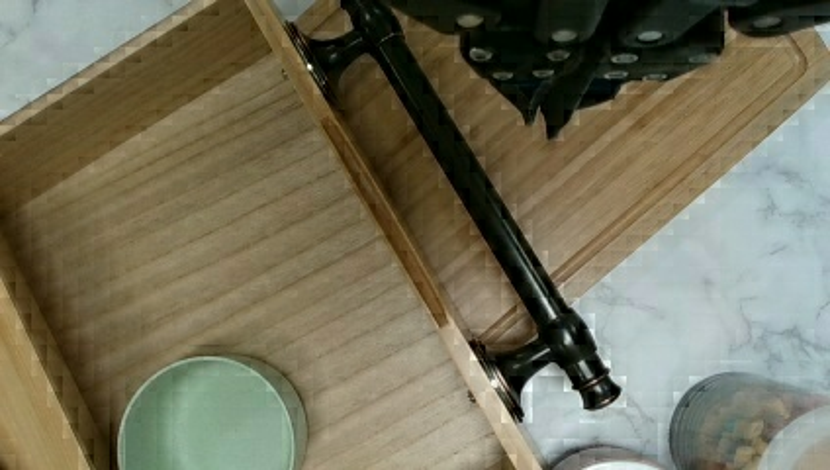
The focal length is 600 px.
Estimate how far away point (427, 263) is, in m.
0.40
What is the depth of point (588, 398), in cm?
34.9
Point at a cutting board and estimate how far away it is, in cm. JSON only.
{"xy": [625, 185], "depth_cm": 43.3}
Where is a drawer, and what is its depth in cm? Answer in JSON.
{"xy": [235, 265], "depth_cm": 43.4}
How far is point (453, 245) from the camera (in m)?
0.44
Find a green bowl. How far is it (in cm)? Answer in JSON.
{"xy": [208, 416], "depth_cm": 42.1}
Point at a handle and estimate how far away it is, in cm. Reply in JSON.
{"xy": [470, 185], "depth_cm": 36.8}
